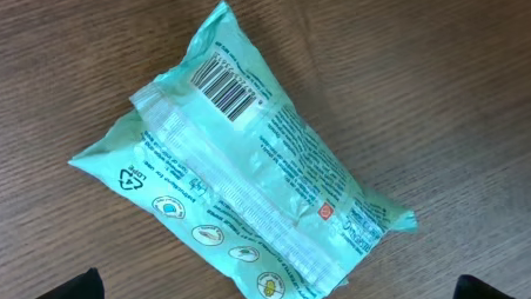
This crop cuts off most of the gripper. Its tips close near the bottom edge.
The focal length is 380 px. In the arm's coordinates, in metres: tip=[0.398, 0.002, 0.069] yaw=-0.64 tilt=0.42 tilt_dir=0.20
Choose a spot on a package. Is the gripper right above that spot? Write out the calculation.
Package: at (214, 155)
Where the gripper would land: (236, 226)
Offset right in the image ≈ -0.009 m
Offset up in the image ≈ 0.028 m
Image right, in the arm's axes = (cos(yaw), sin(yaw)) = (cos(-0.64), sin(-0.64)) = (0.802, -0.597)
Image up, in the arm's axes = (-sin(yaw), cos(yaw)) = (0.597, 0.802)
Move = offset right * image right + offset up * image up = -0.009 * (0.802, -0.597) + 0.028 * (0.597, 0.802) = (0.009, 0.028) m
New position = tip + move = (0.398, 0.002) + (0.009, 0.028) = (0.407, 0.030) m
Distance to move = sqrt(0.009^2 + 0.028^2) = 0.029 m
Lined up (within 0.02 m)? 0.029 >= 0.02, so no
